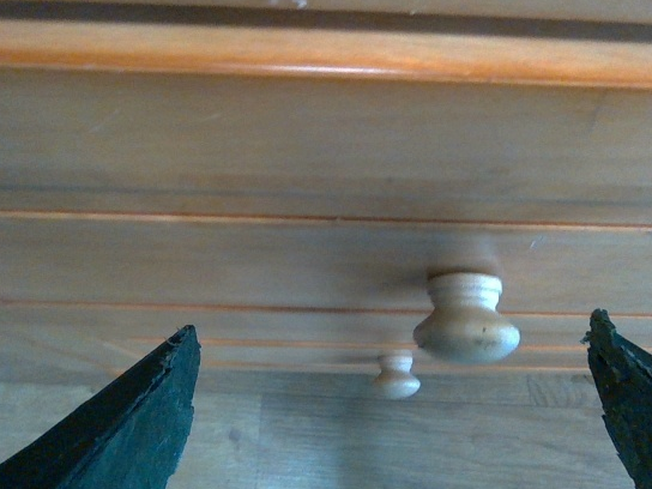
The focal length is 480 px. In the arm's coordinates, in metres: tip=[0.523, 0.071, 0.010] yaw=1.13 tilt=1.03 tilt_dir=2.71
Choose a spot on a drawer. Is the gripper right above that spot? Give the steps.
Drawer: at (263, 263)
Going straight down, the gripper lands at: (354, 456)
Gap right in the image ≈ -0.026 m
Gap up in the image ≈ 0.015 m
Image right, in the arm's axes = (cos(yaw), sin(yaw)) = (cos(1.13), sin(1.13)) = (0.427, 0.904)
Image up, in the arm's axes = (-sin(yaw), cos(yaw)) = (-0.904, 0.427)
Move = gap right * image right + gap up * image up = -0.026 * (0.427, 0.904) + 0.015 * (-0.904, 0.427) = (-0.025, -0.017) m
New position = tip + move = (0.523, 0.071) + (-0.025, -0.017) = (0.498, 0.054) m
Length of the move = sqrt((-0.025)^2 + (-0.017)^2) = 0.030 m
Lined up (within 0.02 m)? 0.030 >= 0.02, so no
